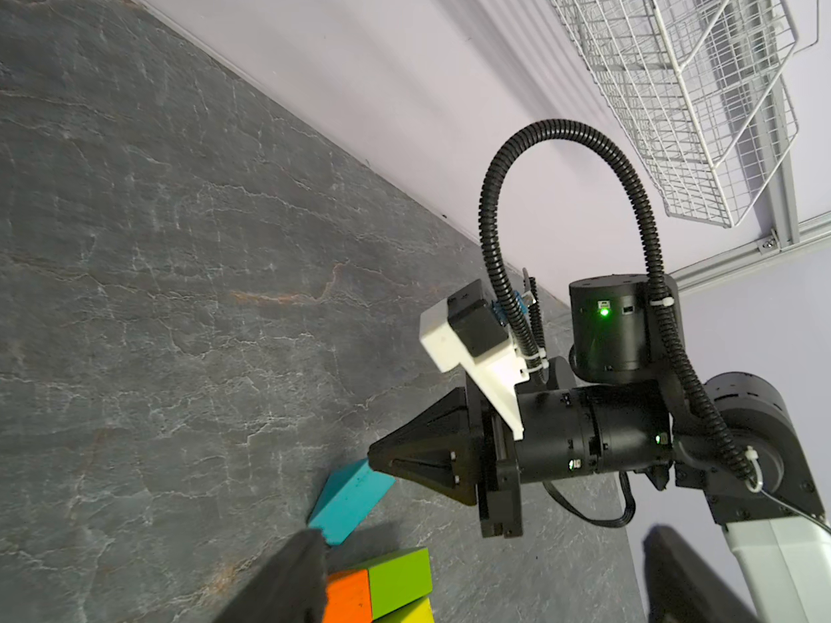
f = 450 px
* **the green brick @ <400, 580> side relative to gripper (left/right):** Left
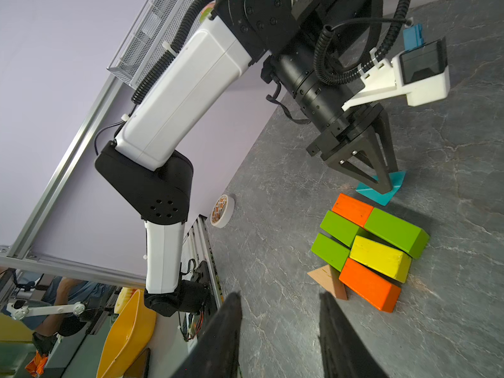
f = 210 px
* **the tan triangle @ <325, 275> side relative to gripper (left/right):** Right
